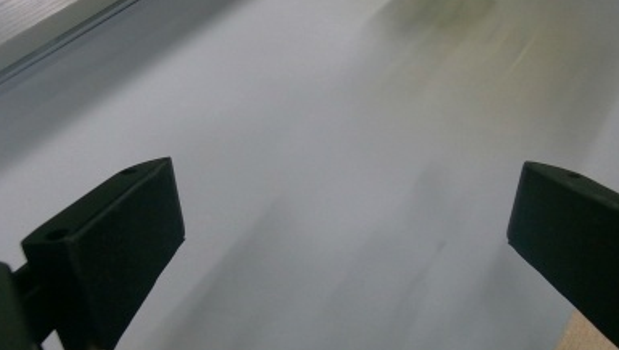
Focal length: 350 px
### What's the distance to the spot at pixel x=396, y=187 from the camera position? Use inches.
Approx. 5.3 inches.

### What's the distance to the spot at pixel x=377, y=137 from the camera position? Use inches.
Approx. 5.7 inches.

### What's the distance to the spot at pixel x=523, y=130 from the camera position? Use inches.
Approx. 5.7 inches.

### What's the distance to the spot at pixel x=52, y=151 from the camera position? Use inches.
Approx. 5.8 inches.

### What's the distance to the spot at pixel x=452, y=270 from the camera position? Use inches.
Approx. 4.6 inches.

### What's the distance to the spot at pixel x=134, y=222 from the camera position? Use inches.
Approx. 2.9 inches.

